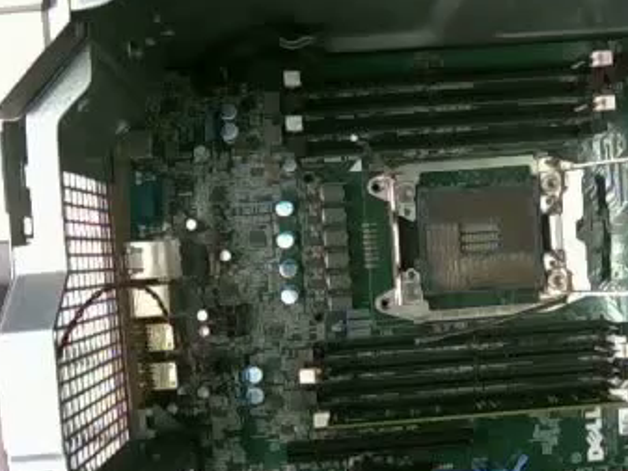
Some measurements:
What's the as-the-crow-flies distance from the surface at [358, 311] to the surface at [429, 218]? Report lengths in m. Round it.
0.06

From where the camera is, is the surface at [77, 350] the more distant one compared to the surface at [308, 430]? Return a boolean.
False

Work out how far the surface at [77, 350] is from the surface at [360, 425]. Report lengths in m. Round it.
0.14

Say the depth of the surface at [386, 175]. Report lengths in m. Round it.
0.35

